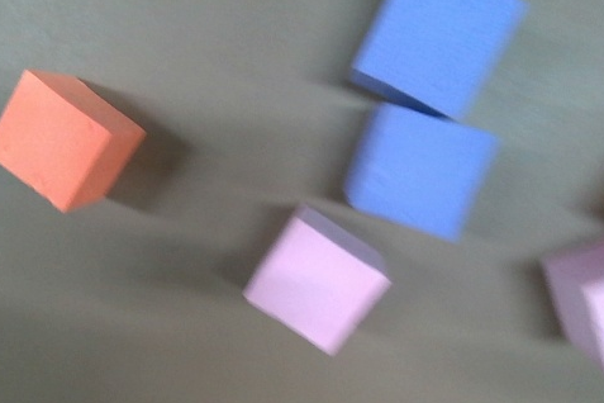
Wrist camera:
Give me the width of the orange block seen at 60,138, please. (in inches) My estimate is 3.2 inches.
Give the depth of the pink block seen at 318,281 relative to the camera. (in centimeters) 29.0 centimeters, roughly.
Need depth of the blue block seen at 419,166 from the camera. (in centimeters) About 26.1 centimeters from the camera.
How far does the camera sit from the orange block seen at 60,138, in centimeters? 29.0 centimeters.
